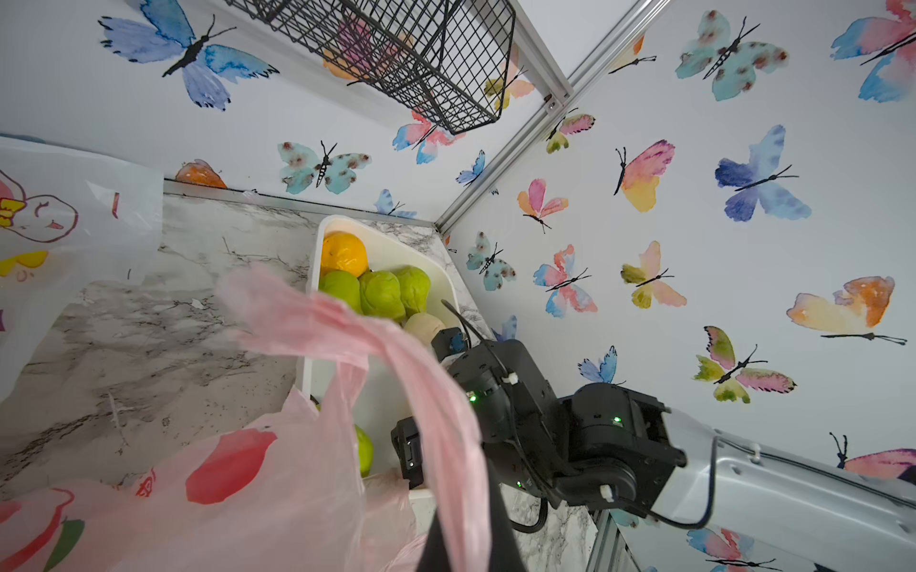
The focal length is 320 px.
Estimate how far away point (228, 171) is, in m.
0.442
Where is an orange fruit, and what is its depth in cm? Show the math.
Location: (345, 257)
Edge pixels: (344, 270), (345, 232)
Apparent size = √((345 - 344)² + (270 - 232)²) = 38 px
Real size ≈ 5.2 cm
Depth = focal length · real size / apparent size = 320 · 5.2 / 38 = 43.8 cm
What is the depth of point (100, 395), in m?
0.258
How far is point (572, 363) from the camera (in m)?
0.717
